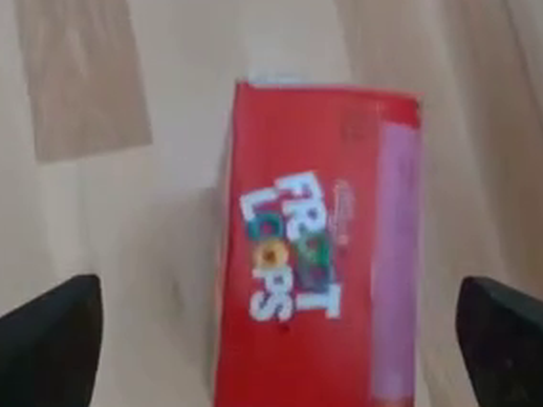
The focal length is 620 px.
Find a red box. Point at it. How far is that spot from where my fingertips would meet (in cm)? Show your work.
Where the fingertips would meet: at (285, 303), depth ≈ 10.9 cm
Red box: at (318, 274), depth ≈ 11.6 cm
Forward = object depth − fingertip depth = 11.6 − 10.9 = 0.7 cm
Right of the fingertips ≈ 0.7 cm
Down from the fingertips ≈ -0.4 cm
Distance = √(forward² + right² + down²) = √(0.7² + 0.7² + (-0.4)²) = 1.1 cm
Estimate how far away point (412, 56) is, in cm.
26.2
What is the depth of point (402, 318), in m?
0.116
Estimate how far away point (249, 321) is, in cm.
11.7
